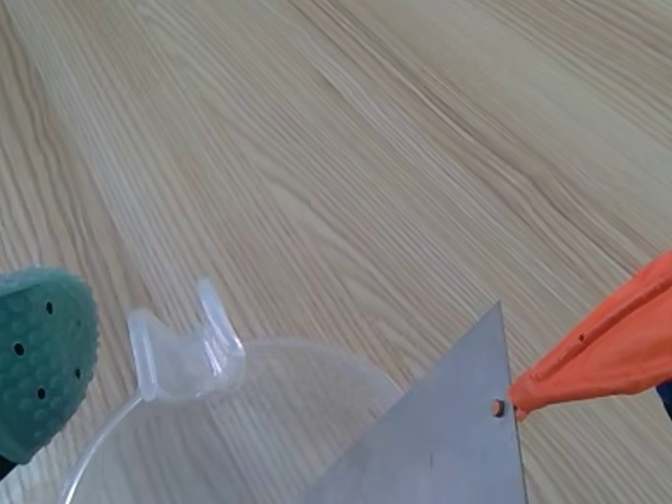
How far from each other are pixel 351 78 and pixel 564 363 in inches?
12.62

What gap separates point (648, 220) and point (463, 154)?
9.9 centimetres

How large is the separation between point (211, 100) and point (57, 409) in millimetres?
330

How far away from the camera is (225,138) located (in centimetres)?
39.0

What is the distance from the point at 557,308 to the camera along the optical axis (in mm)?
274

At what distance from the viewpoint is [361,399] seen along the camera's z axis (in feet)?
0.606

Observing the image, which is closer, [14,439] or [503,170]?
[14,439]

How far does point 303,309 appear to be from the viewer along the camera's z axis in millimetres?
303

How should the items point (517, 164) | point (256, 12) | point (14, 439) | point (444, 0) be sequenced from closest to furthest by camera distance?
point (14, 439)
point (517, 164)
point (444, 0)
point (256, 12)

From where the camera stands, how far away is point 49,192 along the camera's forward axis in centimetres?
39.1

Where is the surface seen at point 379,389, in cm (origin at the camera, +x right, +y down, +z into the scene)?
(1.2, 3.6, 17.8)

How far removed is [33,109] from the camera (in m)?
0.446

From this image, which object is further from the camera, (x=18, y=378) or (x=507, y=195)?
(x=507, y=195)

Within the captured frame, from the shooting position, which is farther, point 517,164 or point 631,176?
point 517,164

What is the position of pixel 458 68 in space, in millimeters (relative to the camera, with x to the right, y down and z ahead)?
(71, -106, 389)

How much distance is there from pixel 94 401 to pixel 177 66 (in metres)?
0.233

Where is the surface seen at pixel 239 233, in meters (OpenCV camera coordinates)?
(-0.046, -0.009, 0.342)

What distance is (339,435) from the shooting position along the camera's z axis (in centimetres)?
26.1

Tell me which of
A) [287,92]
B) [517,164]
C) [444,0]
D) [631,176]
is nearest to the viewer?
[631,176]

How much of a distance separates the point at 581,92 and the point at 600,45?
0.141 ft

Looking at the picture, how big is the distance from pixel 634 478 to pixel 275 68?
311mm

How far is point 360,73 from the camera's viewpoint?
405 mm

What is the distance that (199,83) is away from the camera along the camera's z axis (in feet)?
1.407
